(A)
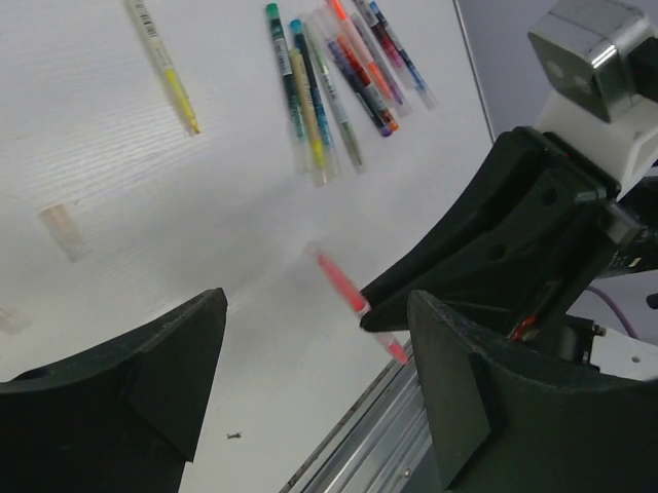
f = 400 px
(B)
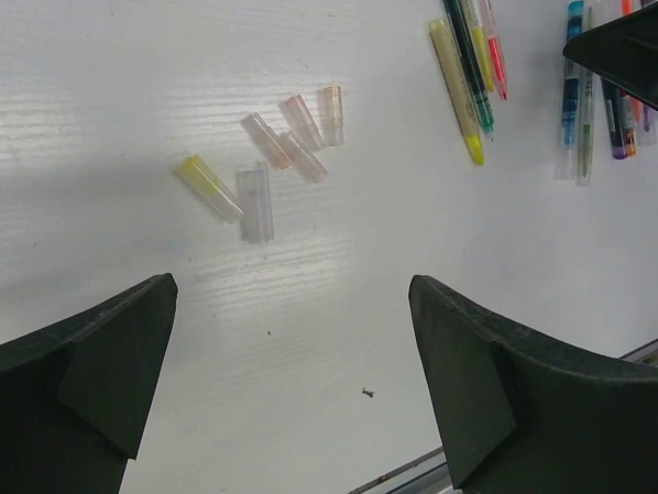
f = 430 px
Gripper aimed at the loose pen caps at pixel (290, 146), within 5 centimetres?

yes

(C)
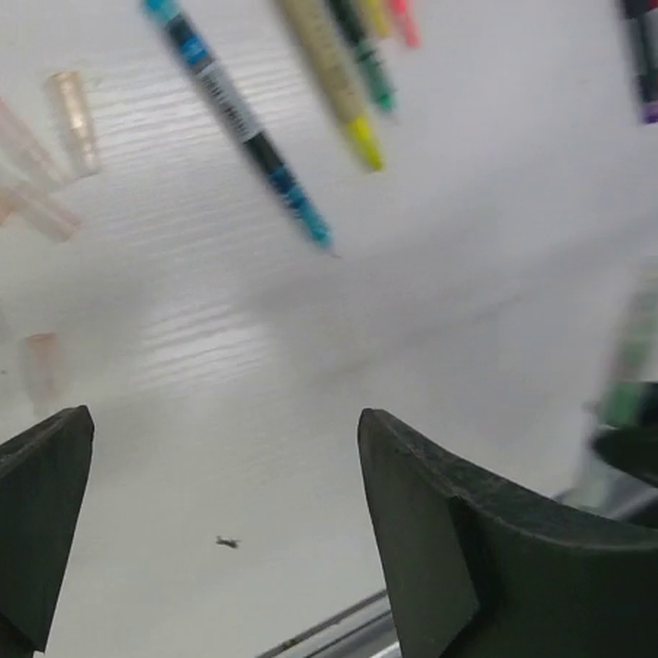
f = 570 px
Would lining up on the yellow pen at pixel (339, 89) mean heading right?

yes

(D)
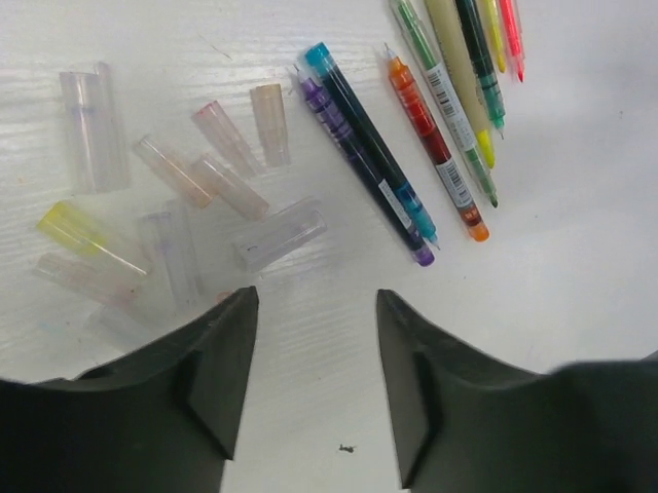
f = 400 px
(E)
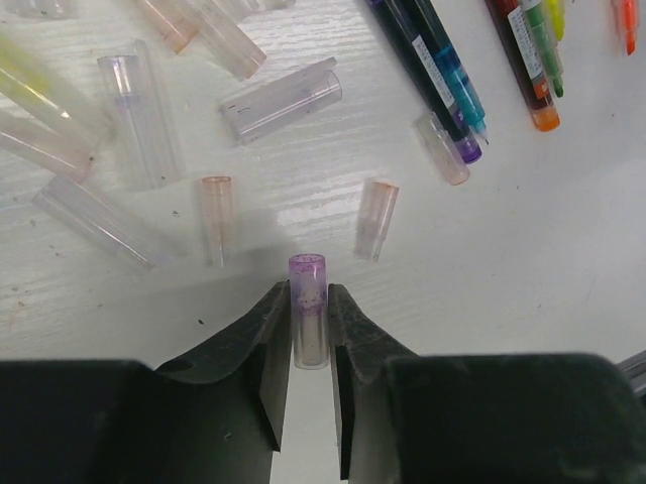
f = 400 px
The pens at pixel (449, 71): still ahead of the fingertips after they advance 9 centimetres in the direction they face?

no

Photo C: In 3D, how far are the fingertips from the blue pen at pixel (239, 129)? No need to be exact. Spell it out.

twelve centimetres

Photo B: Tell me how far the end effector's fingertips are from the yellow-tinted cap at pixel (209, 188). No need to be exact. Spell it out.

ten centimetres

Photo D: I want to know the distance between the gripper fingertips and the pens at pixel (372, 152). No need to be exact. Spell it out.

eight centimetres

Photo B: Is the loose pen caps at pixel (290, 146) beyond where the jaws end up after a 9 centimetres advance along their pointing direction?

yes

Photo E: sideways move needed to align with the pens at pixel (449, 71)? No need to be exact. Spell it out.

right five centimetres

